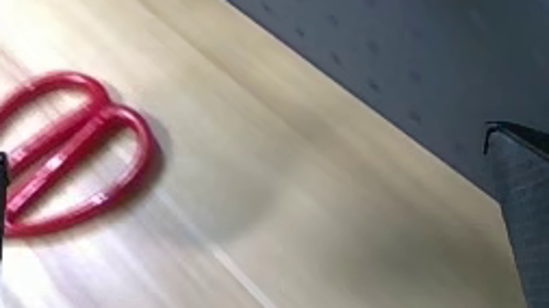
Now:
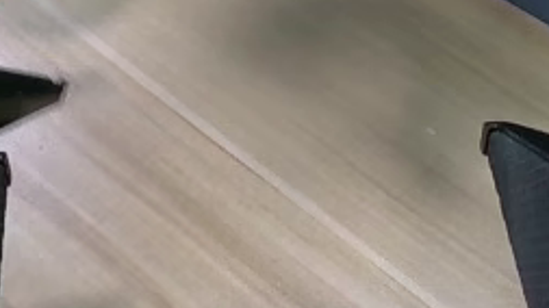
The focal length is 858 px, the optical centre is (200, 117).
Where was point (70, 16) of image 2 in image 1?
[202, 230]
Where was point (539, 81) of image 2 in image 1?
out of view
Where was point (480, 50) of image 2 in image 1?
out of view
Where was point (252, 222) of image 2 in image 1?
out of view
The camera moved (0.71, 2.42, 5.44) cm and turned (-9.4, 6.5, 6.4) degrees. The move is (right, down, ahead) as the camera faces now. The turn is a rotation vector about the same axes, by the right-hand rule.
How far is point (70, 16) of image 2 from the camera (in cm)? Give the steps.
Match in image 1: (202, 230)
Lens distortion: small
With the camera's turn undone = (202, 230) rotated by (9.4, -6.5, -6.4) degrees = (109, 93)
Disparity in y = 93 - 16 = 77 px
Pixels from centre = 93 - 117 = -24 px
Depth = (focal length × move down - pixels from centre × move ahead) / disparity = (858 × 2.42 - (-24) × 5.44) / 77 = (2076.36 - (-130.56)) / 77 = 2206.92 / 77 = 28.7 cm
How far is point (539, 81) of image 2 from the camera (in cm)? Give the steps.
Match in image 1: out of view, so can't triangulate
Estimated depth ≈ 25.5 cm
